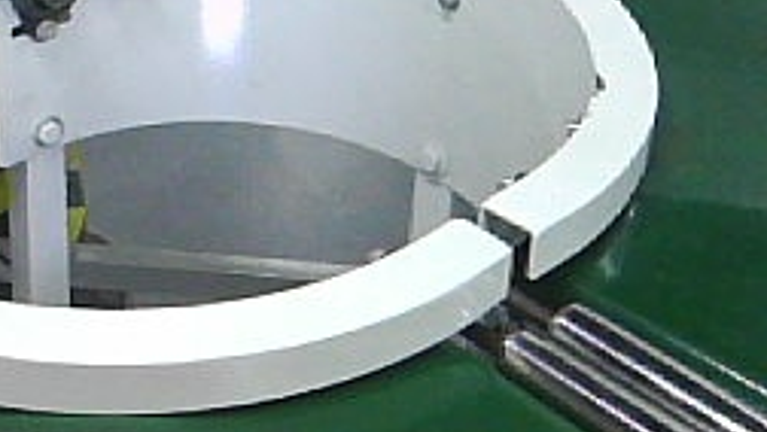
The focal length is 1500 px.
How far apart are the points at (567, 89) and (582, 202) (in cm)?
21.6
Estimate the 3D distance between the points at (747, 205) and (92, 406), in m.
0.434
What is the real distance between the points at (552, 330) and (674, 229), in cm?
11.8
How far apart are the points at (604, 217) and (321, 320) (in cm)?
20.7
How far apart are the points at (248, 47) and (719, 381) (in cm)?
58.7
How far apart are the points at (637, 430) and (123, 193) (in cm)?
157.8
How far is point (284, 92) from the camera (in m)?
1.315
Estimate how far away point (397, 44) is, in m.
1.234
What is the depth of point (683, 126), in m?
0.987
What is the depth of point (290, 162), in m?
2.429
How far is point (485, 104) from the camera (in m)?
1.174
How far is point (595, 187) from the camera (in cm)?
85.0
